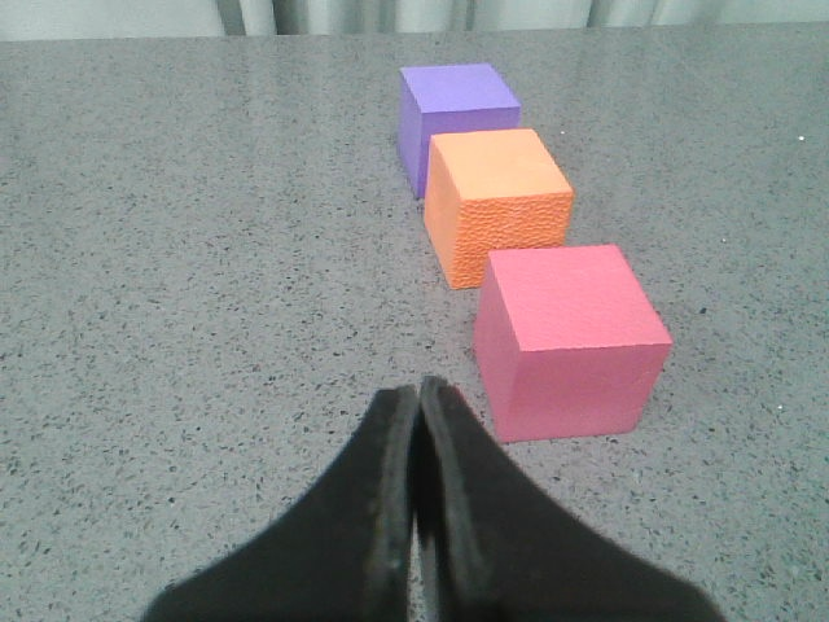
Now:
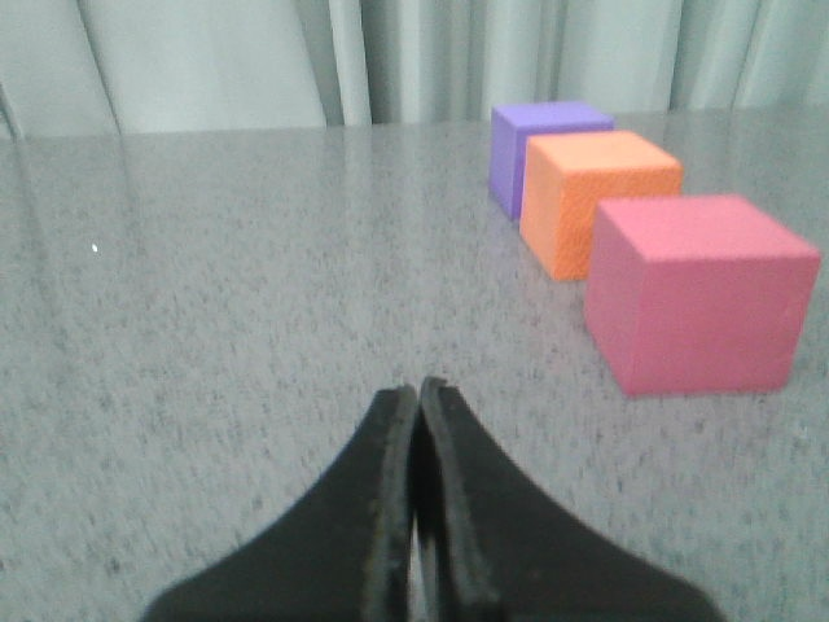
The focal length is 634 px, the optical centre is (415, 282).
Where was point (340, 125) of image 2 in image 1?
[240, 34]
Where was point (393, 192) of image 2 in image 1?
[298, 151]
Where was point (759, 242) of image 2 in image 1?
[622, 324]
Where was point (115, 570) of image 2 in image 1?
out of view
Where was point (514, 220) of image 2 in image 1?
[419, 201]
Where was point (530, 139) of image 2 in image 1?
[433, 137]
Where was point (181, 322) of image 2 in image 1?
[80, 349]
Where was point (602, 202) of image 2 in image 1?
[492, 253]
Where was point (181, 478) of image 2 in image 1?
[96, 554]
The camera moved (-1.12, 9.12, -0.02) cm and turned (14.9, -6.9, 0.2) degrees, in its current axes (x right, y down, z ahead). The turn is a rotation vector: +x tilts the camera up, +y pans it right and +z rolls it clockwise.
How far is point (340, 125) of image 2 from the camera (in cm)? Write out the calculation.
Match in image 1: (240, 34)
Lens distortion: small
With the camera's turn undone = (240, 34) rotated by (-14.9, 6.9, -0.2) degrees = (328, 214)
Parallax in y = 214 − 125 = 89 px
Pixels from centre = 214 − 282 = -68 px
Depth = (focal length × move down − pixels from centre × move ahead) ÷ parallax = (634 × 9.12 − (-68) × (-0.02)) ÷ 89 = (5782.08 − 1.36) ÷ 89 = 5780.72 ÷ 89 = 65.0 cm
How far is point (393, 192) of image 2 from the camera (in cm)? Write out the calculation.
Match in image 1: (298, 151)
Lens distortion: small
With the camera's turn undone = (298, 151) rotated by (-14.9, 6.9, -0.2) degrees = (377, 319)
Parallax in y = 319 − 192 = 127 px
Pixels from centre = 319 − 282 = 37 px
Depth = (focal length × move down − pixels from centre × move ahead) ÷ parallax = (634 × 9.12 − 37 × (-0.02)) ÷ 127 = (5782.08 − (-0.74)) ÷ 127 = 5782.82 ÷ 127 = 45.5 cm
